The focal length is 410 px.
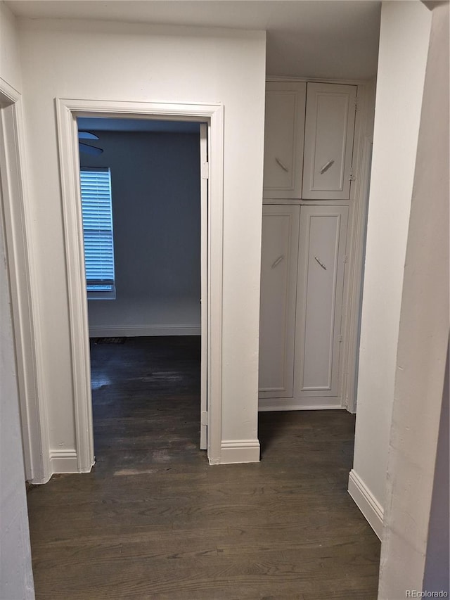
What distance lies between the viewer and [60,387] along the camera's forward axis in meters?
2.37

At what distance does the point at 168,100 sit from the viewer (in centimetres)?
217

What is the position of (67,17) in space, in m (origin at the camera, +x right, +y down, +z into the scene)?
(-0.78, -1.39, 2.01)

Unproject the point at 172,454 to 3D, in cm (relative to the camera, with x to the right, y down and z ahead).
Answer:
(-34, 100, 265)

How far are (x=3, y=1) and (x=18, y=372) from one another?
1.78 metres

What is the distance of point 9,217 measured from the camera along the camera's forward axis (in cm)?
208

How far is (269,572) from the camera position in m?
1.74

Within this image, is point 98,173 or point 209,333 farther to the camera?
point 98,173

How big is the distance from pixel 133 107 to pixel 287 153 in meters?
1.24

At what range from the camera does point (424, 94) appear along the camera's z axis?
943 mm

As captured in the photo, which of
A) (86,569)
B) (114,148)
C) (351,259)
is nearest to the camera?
(86,569)

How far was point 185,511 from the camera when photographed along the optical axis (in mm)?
2111

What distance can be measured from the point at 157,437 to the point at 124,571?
1.14m

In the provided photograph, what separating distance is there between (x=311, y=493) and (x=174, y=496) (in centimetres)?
76

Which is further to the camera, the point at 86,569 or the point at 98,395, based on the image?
the point at 98,395

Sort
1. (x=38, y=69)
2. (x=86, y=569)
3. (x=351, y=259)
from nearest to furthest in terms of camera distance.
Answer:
(x=86, y=569), (x=38, y=69), (x=351, y=259)

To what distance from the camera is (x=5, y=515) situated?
2.72 feet

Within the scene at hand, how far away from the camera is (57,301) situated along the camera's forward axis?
229cm

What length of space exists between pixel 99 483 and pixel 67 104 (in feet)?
6.82

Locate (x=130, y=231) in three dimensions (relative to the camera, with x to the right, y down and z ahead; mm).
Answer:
(-1223, -891, 5273)

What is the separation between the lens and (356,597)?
162 cm

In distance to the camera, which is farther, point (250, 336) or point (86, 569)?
point (250, 336)

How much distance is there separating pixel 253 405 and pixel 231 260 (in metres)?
0.91
